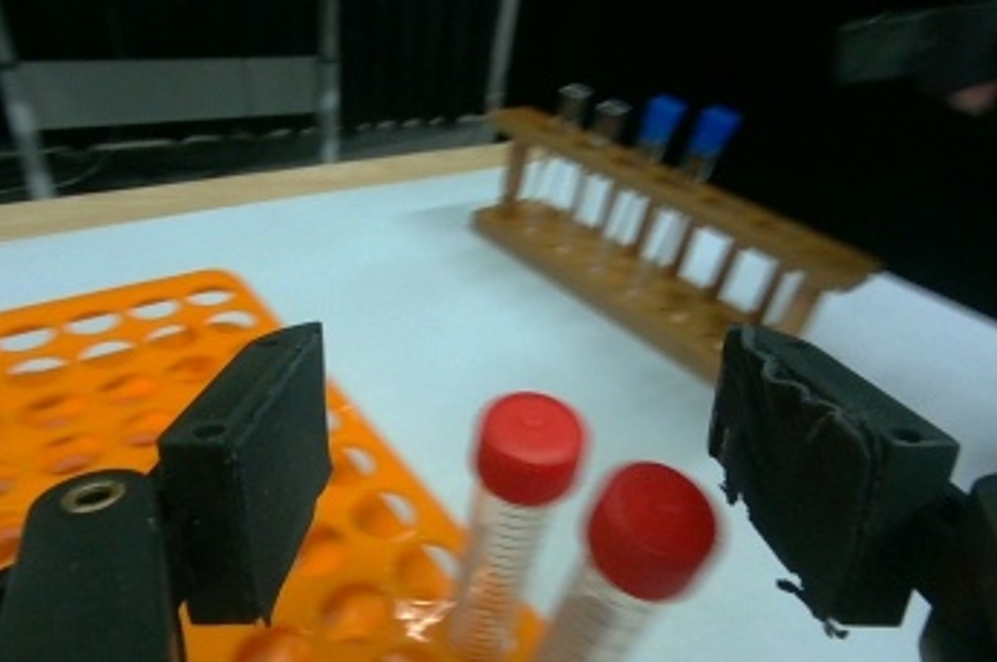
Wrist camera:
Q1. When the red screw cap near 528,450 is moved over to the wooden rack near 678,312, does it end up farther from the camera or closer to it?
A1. Farther.

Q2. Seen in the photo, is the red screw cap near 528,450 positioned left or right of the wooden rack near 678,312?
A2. Left.

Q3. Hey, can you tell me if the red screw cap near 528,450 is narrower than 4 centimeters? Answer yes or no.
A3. Yes.

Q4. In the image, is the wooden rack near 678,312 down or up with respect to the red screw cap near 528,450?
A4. Up.

